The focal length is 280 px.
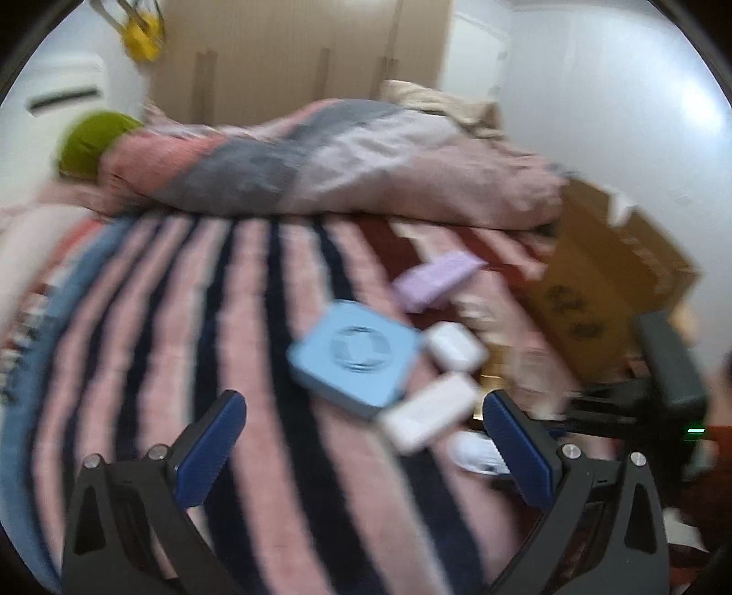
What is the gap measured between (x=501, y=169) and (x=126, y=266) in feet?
2.19

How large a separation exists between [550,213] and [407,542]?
60.3 centimetres

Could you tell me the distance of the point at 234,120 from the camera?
1433 millimetres

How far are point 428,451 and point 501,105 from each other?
3280 millimetres

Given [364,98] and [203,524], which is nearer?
[203,524]

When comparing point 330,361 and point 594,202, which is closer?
point 330,361

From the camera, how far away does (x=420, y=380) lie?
224 millimetres

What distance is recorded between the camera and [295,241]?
35.8 cm

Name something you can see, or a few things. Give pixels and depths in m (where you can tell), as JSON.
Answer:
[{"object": "blue box", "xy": [357, 357], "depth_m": 0.201}, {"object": "cardboard box", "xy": [608, 284]}]

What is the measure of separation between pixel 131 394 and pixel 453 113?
1.00 m

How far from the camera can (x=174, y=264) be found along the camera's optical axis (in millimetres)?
285

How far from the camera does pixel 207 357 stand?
0.20 m

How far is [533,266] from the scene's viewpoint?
39.5 cm

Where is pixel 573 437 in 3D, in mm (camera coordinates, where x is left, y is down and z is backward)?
(-194, 119, -187)

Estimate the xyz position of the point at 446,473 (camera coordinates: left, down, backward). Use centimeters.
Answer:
(-5.7, 11.5, -16.7)

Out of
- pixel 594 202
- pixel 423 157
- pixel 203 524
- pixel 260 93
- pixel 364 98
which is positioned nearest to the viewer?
pixel 203 524

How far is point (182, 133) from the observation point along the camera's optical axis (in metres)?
0.38

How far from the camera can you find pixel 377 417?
19.2cm
